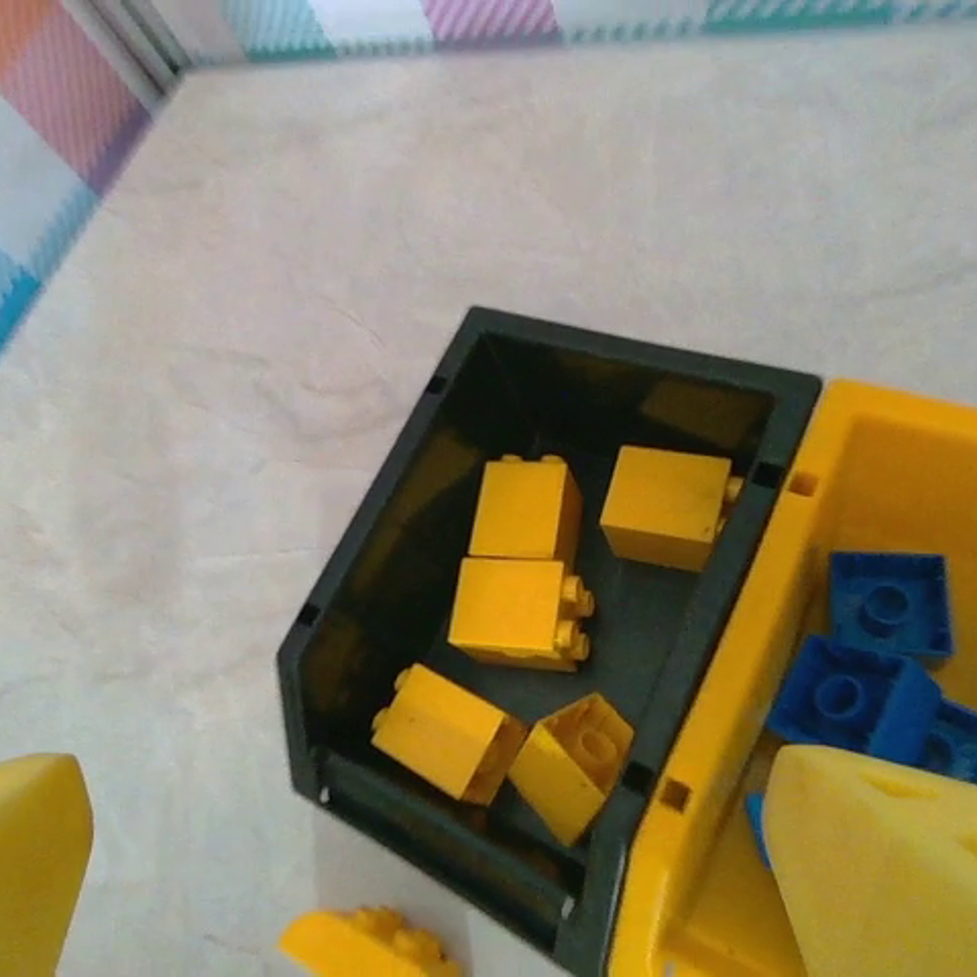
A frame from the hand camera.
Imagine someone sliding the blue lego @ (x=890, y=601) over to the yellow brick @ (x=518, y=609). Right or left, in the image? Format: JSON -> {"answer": "left"}
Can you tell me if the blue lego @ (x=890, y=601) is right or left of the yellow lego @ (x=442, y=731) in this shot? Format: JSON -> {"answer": "right"}
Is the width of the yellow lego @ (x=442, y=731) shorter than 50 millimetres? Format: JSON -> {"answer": true}
